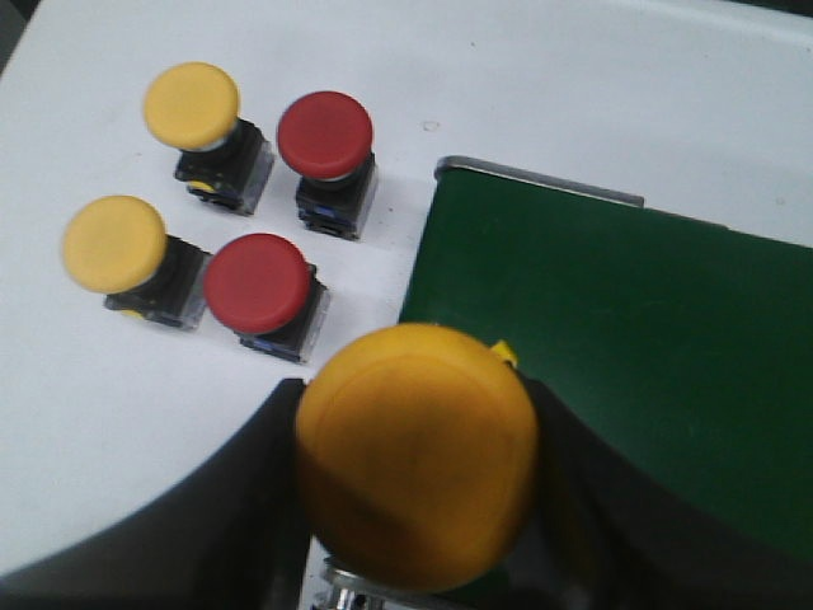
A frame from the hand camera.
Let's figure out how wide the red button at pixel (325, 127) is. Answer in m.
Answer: 0.037 m
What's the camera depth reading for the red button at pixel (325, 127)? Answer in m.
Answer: 0.246 m
